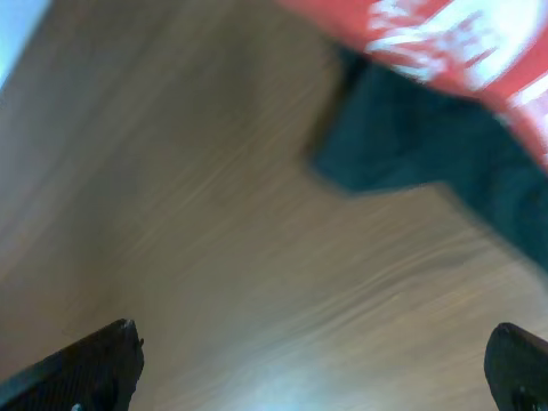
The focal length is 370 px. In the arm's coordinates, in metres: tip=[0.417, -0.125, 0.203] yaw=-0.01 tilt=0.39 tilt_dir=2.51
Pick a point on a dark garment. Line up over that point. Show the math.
Dark garment: pixel (412, 136)
Going straight down, the gripper lands at: (401, 198)
Error right in the picture ≈ 0.007 m
Error up in the picture ≈ 0.048 m
Picture right, in the arm's axes = (cos(yaw), sin(yaw)) = (cos(-0.01), sin(-0.01)) = (1.000, -0.010)
Picture up, in the arm's axes = (-sin(yaw), cos(yaw)) = (0.010, 1.000)
Move = error right × picture right + error up × picture up = 0.007 × (1.000, -0.010) + 0.048 × (0.010, 1.000) = (0.007, 0.048) m
New position = tip + move = (0.417, -0.125) + (0.007, 0.048) = (0.424, -0.077) m
Distance to move = √(0.007² + 0.048²) = 0.049 m
Lined up to begin with (within 0.02 m)? 0.049 ≥ 0.02, so no
